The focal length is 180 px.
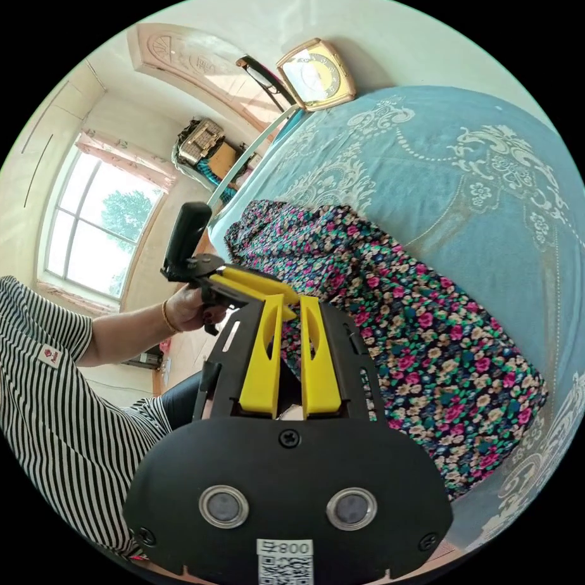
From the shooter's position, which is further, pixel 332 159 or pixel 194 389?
pixel 332 159

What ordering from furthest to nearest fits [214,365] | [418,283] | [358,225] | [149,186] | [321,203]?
[149,186] → [321,203] → [358,225] → [418,283] → [214,365]

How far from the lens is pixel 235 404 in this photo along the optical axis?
2.25 inches

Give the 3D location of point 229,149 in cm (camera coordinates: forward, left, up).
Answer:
(159.0, 70.4, 165.0)

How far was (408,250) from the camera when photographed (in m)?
0.199

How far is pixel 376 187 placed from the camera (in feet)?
0.864

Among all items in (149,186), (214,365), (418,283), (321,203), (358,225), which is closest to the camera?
(214,365)

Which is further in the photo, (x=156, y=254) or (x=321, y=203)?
(x=156, y=254)

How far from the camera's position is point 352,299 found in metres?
0.210

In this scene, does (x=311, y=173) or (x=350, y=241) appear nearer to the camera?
(x=350, y=241)

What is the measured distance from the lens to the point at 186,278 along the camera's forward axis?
19.5 centimetres

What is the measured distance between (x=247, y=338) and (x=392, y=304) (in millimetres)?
159

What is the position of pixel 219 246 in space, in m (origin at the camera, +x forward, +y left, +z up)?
(0.618, 0.270, 0.173)

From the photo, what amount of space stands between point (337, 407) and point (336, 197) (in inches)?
14.08

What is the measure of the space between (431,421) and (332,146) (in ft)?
1.972

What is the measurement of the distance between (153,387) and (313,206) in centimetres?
374.8

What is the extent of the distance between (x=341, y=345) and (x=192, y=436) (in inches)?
2.84

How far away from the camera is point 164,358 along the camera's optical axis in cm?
255.1

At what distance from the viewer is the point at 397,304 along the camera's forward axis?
170 mm

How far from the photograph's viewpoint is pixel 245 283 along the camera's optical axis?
0.203 m

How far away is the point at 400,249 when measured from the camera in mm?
192

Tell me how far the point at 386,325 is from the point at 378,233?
0.394 ft

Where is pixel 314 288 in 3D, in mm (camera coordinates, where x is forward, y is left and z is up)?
(255, -32, 6)
